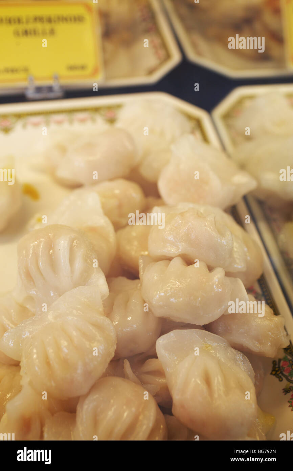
- how long the glossy dumpling surface at (208, 383) in real life
(in metres)
= 0.049
- how long the steamed dumpling at (206, 240) in real life
(in metres)
= 0.053
- How wide is the glossy dumpling surface at (208, 383) from the gripper's point of view? (in metres)
= 0.035
- From this vantage point, how far off is the steamed dumpling at (206, 240)? (in metres)
= 0.263
- Say the depth of the glossy dumpling surface at (208, 383). (in metres)
= 0.238
- How far from the steamed dumpling at (206, 240) is the glossy dumpling surface at (208, 383)? (in metres)
= 0.060
